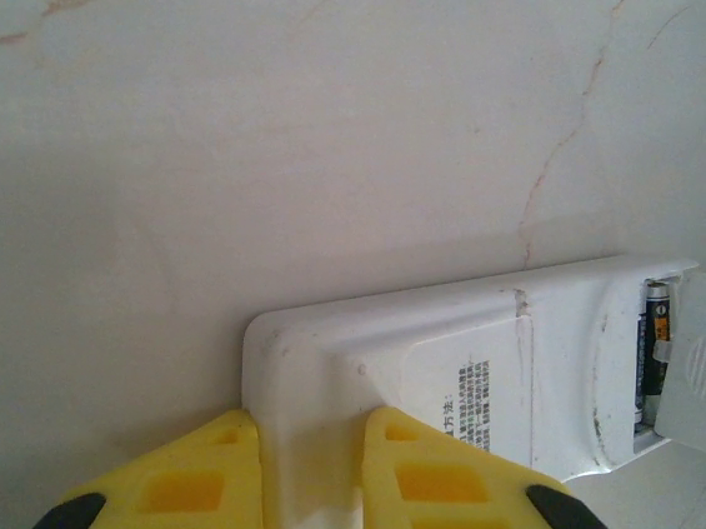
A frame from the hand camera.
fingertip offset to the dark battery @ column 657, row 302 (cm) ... right 10, up 0, forward 5
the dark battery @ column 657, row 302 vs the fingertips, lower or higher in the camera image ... higher
